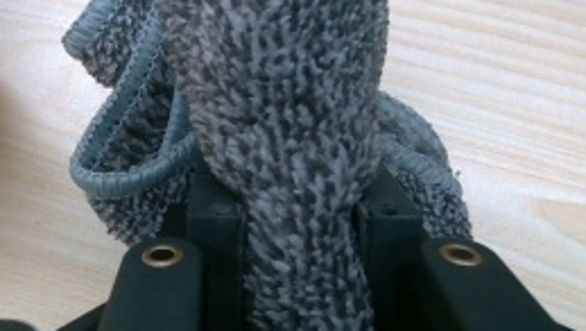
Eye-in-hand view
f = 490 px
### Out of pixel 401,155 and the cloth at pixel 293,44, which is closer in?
cloth at pixel 293,44

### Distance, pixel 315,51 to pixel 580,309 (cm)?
15.6

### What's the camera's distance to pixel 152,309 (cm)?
6.0

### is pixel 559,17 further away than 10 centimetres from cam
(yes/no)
yes

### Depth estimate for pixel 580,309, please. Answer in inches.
7.0

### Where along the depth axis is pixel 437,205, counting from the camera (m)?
0.101

